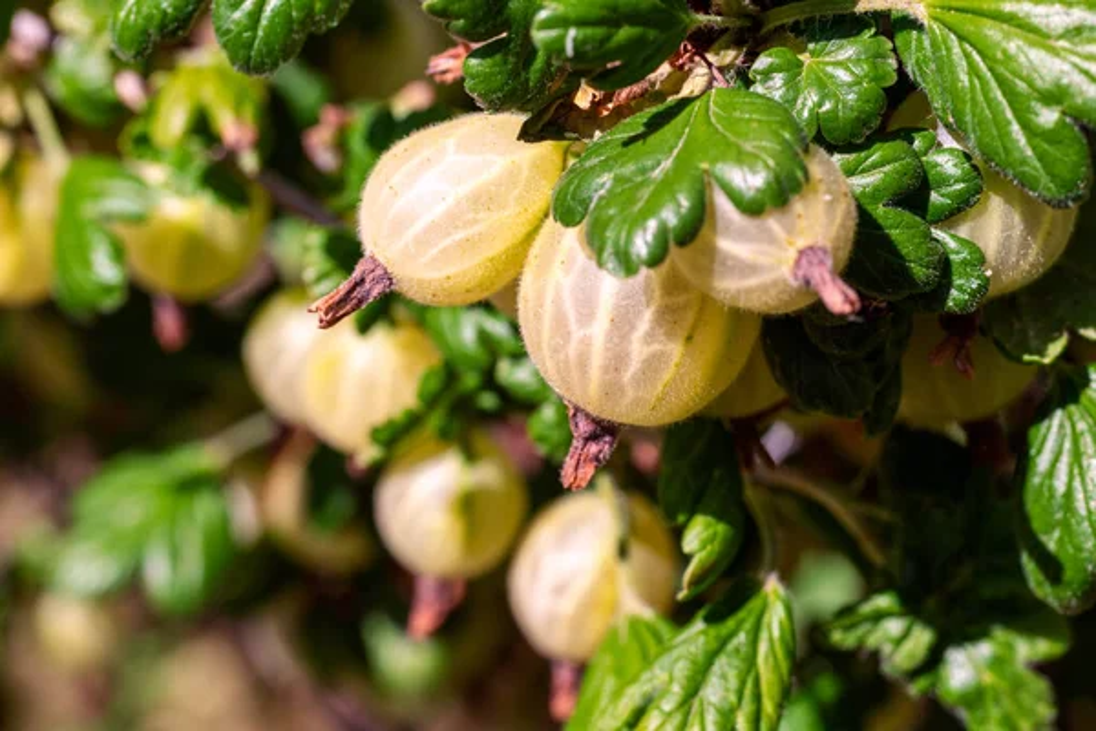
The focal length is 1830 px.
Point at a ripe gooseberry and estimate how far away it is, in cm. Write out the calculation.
Location: (623, 344)
Edge pixels: (521, 287), (716, 393)
Span in the image = sqrt((716 - 521)^2 + (393 - 287)^2) = 222 px
Real span ≈ 1.8 cm
Depth = focal length * real span / span in the image = 1830 * 1.8 / 222 = 14.8 cm
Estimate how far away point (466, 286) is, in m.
0.156
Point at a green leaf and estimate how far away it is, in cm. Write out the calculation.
Location: (678, 174)
Edge pixels: (561, 222), (797, 125)
Span in the image = sqrt((797 - 561)^2 + (222 - 125)^2) = 255 px
Real span ≈ 1.9 cm
Depth = focal length * real span / span in the image = 1830 * 1.9 / 255 = 13.6 cm
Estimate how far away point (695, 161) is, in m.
0.137
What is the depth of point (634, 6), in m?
0.140
